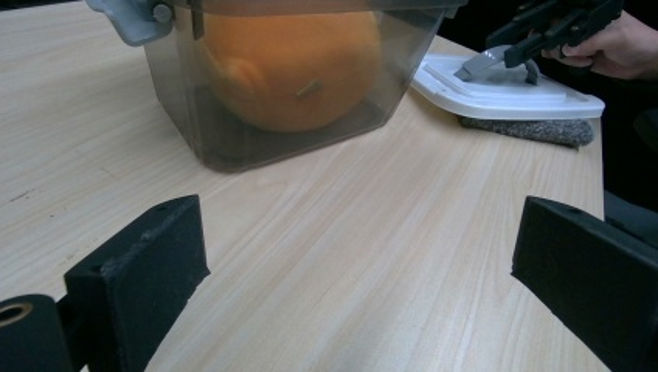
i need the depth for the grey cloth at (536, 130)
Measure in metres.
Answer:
0.368 metres.
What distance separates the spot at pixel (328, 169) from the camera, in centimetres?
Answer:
27.4 centimetres.
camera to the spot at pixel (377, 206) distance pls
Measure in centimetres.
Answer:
25.5 centimetres.
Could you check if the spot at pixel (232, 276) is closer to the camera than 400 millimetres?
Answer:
Yes.
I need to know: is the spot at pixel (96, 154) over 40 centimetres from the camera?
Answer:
No.
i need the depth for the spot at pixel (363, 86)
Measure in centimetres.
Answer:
26.4 centimetres.
